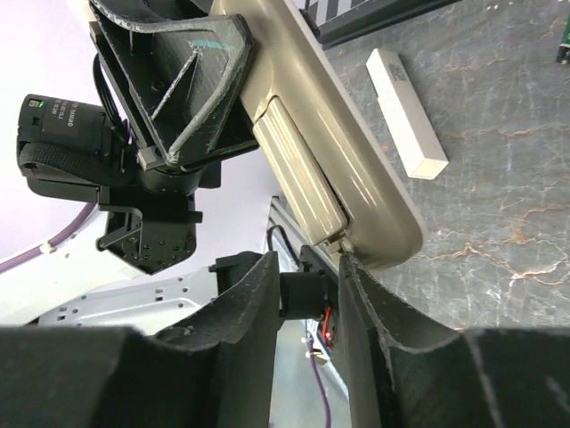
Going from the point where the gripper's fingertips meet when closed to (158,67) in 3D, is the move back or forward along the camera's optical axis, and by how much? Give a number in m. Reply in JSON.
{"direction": "forward", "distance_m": 0.050}

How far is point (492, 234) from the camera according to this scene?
271 millimetres

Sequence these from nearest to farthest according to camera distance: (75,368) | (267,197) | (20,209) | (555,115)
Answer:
(75,368) → (555,115) → (20,209) → (267,197)

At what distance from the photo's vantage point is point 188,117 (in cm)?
19.1

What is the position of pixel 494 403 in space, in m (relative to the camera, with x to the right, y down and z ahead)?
(0.017, 0.015, 0.030)

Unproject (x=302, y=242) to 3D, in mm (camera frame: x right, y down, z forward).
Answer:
(30, 45, 624)

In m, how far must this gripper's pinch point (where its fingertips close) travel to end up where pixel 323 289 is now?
0.36

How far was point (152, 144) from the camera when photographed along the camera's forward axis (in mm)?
206

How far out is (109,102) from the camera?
0.25 m

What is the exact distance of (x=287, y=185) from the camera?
15.6 centimetres

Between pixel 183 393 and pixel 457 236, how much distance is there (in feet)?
0.99

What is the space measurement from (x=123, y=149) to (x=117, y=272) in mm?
131

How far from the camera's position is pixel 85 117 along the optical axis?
0.26m

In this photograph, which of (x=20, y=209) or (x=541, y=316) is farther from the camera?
(x=20, y=209)

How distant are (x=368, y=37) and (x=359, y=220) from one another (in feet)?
1.29

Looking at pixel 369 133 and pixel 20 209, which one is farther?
pixel 20 209

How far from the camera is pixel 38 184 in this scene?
0.28 m

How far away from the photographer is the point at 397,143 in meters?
0.34

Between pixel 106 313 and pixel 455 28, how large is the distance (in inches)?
17.69

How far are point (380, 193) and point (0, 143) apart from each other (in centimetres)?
69.6

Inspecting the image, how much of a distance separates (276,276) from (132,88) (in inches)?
5.23

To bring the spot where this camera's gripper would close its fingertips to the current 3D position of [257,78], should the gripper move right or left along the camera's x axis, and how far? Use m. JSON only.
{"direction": "left", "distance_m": 0.020}

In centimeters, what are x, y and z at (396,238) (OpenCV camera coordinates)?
(3.9, 0.8, 13.0)

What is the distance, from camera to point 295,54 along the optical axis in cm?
13.7

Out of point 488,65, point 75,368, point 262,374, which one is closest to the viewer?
point 75,368

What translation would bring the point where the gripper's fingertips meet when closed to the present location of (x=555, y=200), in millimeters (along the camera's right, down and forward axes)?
(160, -26, 78)

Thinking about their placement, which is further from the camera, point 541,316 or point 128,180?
point 128,180
